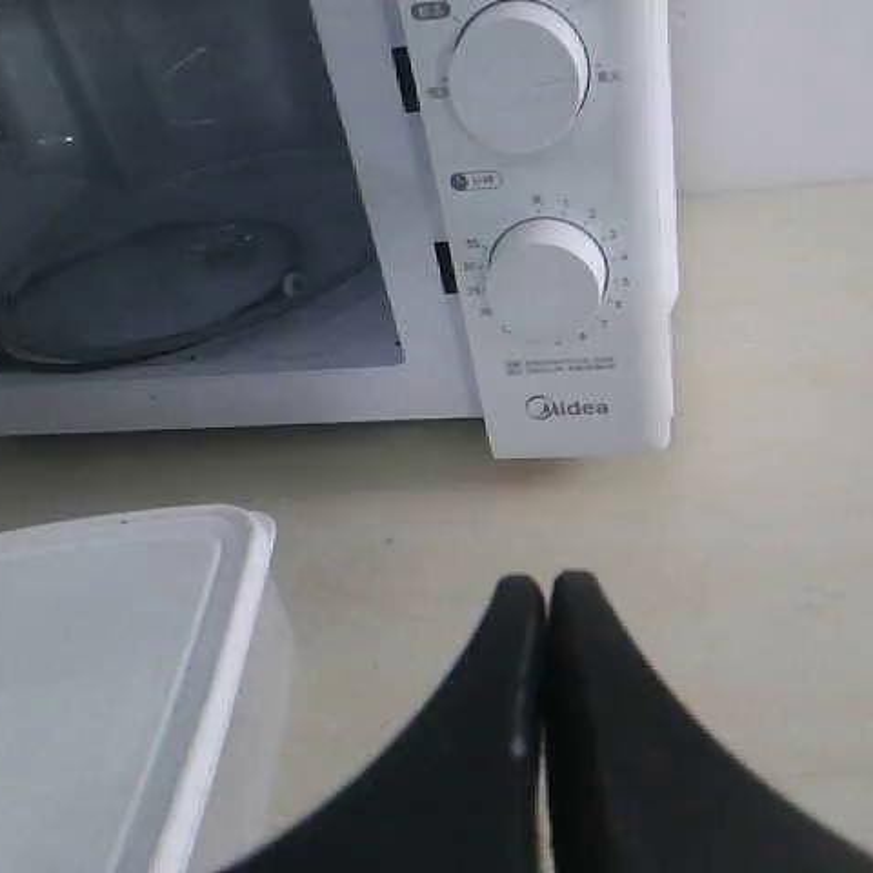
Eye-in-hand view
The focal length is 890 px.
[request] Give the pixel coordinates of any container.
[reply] (100,675)
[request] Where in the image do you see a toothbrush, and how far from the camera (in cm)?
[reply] not visible
